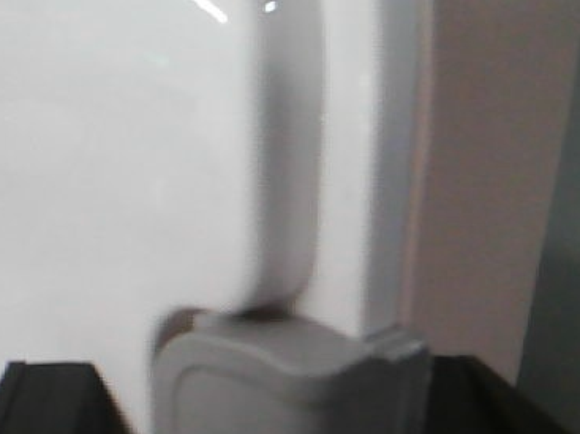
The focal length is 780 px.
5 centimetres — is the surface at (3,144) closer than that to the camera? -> no
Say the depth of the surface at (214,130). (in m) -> 0.086 metres
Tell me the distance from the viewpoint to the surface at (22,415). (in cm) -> 9.2 centimetres
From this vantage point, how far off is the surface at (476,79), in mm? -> 90 millimetres
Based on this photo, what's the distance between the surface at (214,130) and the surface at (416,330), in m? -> 0.035 metres
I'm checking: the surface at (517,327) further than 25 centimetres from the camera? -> no
